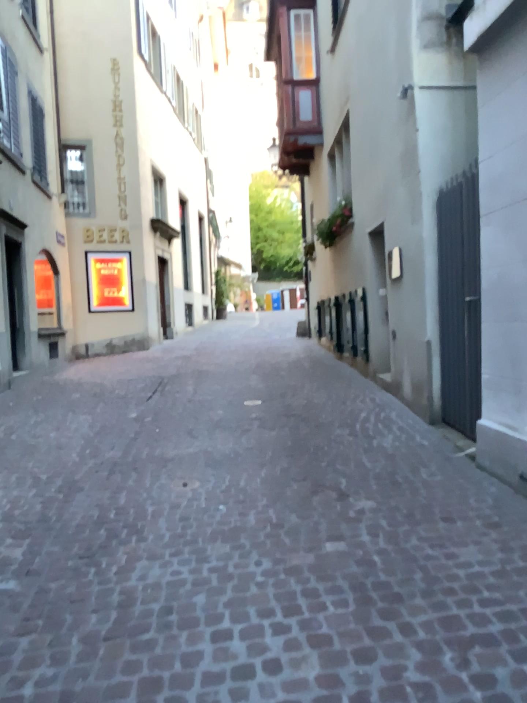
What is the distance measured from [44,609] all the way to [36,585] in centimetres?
26

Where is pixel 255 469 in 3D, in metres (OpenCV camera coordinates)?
(-0.05, 0.90, 4.18)

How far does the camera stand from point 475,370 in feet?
13.9

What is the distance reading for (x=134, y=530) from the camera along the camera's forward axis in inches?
132

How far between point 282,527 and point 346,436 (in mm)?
1874

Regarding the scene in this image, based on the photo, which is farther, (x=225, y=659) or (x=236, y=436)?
(x=236, y=436)

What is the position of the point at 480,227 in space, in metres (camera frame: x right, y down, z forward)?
(1.46, -0.78, 3.89)

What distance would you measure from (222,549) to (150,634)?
751 millimetres

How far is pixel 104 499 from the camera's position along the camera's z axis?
150 inches

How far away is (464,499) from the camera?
3.40 m

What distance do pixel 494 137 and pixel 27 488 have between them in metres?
3.82

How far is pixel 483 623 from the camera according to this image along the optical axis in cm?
219

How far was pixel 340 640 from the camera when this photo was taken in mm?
2156

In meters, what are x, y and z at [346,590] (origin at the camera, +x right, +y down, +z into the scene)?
(0.36, 1.05, 2.49)

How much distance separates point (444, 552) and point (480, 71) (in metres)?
2.99

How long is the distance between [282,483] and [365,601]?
152 centimetres

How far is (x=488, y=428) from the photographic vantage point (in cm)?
382

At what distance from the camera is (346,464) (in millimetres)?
4227

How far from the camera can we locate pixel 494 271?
3.72m
